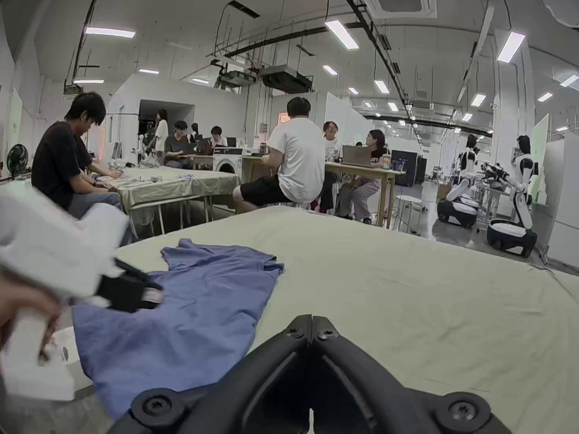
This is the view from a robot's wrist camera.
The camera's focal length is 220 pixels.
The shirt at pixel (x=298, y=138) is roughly thirty-six centimetres across.
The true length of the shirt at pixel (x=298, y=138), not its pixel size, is sixty-five centimetres.
